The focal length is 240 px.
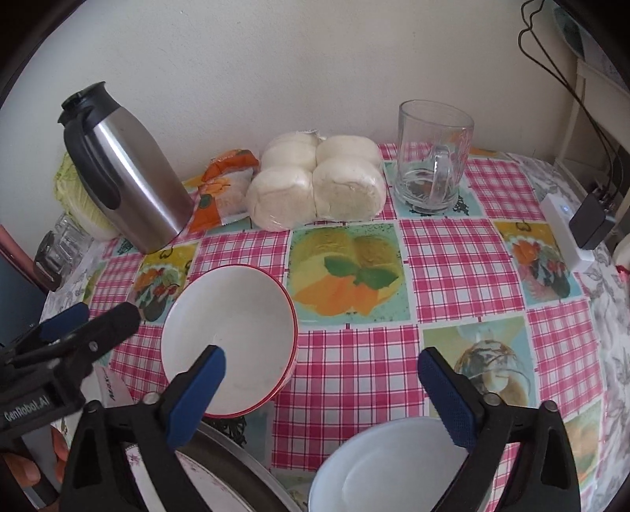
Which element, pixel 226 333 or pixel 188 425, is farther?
pixel 226 333

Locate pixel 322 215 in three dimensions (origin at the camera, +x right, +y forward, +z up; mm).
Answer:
(3, 255, 67)

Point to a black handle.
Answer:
(88,161)

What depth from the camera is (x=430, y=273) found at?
0.216 metres

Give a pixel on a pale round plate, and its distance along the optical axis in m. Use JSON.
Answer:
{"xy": [393, 472], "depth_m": 0.118}

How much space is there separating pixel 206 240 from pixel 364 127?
12.58 inches

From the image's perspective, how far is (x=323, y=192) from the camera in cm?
22.5

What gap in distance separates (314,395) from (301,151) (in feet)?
0.804

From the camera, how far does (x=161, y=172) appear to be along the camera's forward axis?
26.2 centimetres

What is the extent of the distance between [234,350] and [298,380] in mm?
68

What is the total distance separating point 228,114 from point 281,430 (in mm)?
460

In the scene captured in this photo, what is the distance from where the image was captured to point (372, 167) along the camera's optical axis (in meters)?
0.217

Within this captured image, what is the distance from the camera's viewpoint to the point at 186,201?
0.325 meters

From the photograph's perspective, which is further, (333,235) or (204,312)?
(333,235)

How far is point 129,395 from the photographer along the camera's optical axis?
0.643ft

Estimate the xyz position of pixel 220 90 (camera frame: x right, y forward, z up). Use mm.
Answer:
(-166, 290, 313)

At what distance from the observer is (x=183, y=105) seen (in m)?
0.299

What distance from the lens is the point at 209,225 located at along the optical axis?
0.282 metres

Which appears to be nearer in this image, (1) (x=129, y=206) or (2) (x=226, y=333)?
(2) (x=226, y=333)

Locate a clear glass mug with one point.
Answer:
(433, 157)
